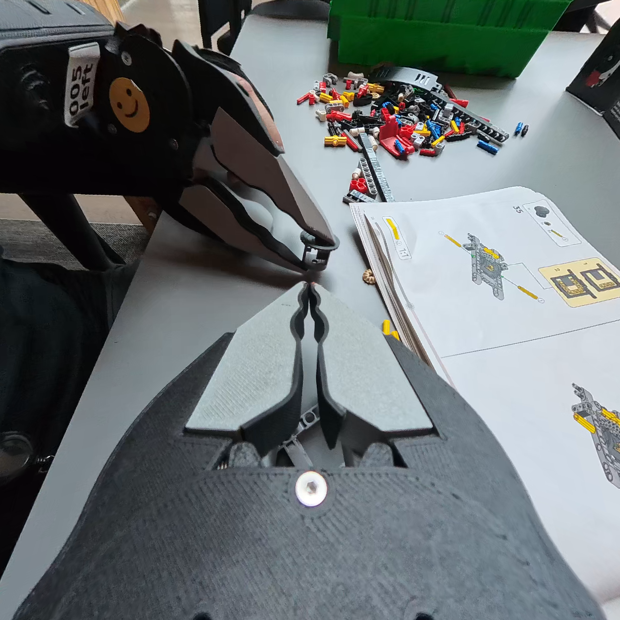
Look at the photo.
How far into the scene is the green bin seen at column 436, row 36, counting from the camera in metres?
approximately 0.350 meters
What is the distance between the camera and the tan gear seen at column 370, row 277 in metres?
approximately 0.205 meters
Which would the camera see as farther away: the grey tabletop seen at column 201, row 318 or pixel column 557, row 66?
pixel column 557, row 66
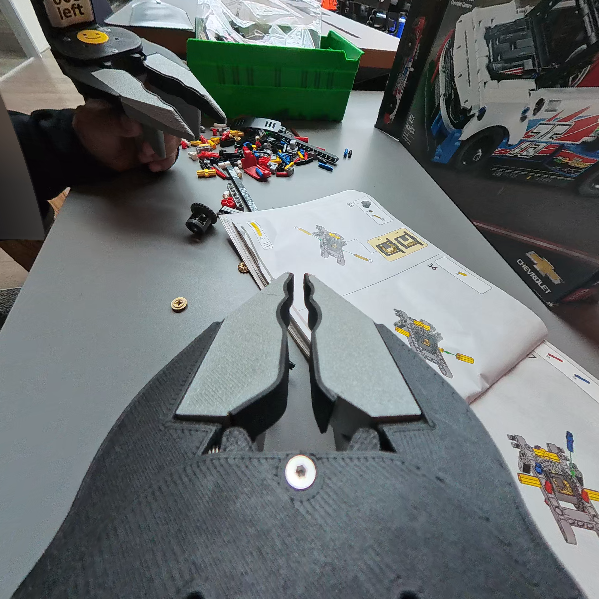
How far into the scene is the green bin seen at column 275, row 74, counting from the camera in metres?
approximately 0.422 meters
What is the distance between the camera and pixel column 35, row 54 in metres?
approximately 2.891 meters
